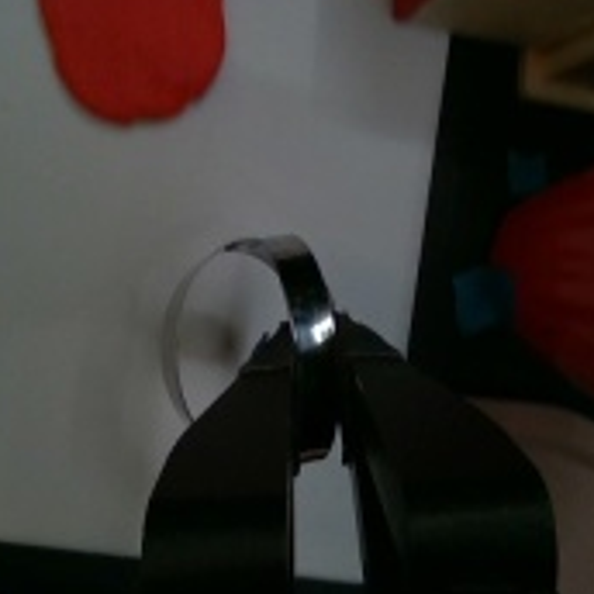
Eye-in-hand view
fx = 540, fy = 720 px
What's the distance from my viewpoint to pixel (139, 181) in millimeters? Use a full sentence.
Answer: From the lens, pixel (139, 181) is about 223 millimeters away.
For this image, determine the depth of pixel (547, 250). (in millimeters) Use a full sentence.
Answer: The range from the camera to pixel (547, 250) is 240 millimeters.
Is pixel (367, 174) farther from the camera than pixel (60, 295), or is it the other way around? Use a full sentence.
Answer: Of pixel (367, 174) and pixel (60, 295), the one sitting further away is pixel (367, 174).
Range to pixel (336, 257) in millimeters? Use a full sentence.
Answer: The camera is separated from pixel (336, 257) by 249 millimeters.
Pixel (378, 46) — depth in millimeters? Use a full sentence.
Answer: Pixel (378, 46) is at a depth of 250 millimeters.
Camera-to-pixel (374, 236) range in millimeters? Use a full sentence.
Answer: The depth at pixel (374, 236) is 254 millimeters.
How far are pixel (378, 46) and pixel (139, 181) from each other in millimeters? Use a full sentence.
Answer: The direct distance between pixel (378, 46) and pixel (139, 181) works out to 118 millimeters.
